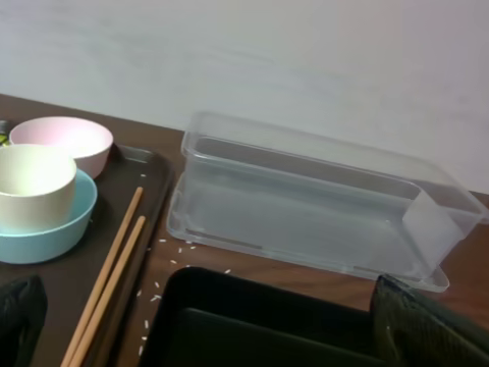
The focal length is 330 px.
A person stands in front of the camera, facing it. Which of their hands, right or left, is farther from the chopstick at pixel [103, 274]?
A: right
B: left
B

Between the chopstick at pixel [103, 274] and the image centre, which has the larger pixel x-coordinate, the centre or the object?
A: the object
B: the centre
B

